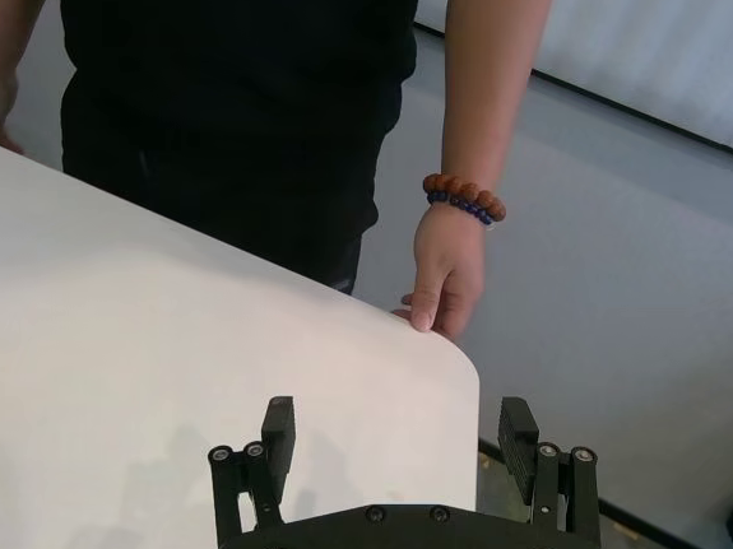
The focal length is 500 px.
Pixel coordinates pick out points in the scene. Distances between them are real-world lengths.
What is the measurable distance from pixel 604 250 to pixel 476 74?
2.969 ft

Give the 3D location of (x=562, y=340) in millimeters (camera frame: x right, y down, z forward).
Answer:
(488, 165, 1251)

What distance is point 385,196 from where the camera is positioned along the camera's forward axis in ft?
4.173

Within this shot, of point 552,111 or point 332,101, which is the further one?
point 552,111

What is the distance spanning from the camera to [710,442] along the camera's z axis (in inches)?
47.49

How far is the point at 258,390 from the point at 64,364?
0.106m

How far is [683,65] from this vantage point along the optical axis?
99.4 centimetres

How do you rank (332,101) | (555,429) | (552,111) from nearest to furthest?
(332,101)
(552,111)
(555,429)

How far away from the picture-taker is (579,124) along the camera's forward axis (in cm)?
112.1

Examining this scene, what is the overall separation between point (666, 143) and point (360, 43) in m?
0.892

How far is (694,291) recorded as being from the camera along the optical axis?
112.1cm

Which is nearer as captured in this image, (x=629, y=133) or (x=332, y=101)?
(x=332, y=101)

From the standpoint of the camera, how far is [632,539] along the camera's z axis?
135.7 cm

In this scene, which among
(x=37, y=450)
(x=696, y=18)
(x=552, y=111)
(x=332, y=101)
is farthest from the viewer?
(x=552, y=111)

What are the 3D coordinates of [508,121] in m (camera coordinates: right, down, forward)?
(0.111, -0.120, 0.394)

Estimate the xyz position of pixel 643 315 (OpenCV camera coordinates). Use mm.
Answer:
(644, 95, 1168)

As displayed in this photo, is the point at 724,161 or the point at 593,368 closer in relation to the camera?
the point at 724,161

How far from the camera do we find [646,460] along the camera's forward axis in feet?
4.189

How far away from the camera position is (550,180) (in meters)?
1.178

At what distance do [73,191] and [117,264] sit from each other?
11.2cm

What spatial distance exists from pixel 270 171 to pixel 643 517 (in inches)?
56.25

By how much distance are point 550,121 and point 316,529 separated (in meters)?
1.189

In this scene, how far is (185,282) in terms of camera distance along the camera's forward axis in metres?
0.369
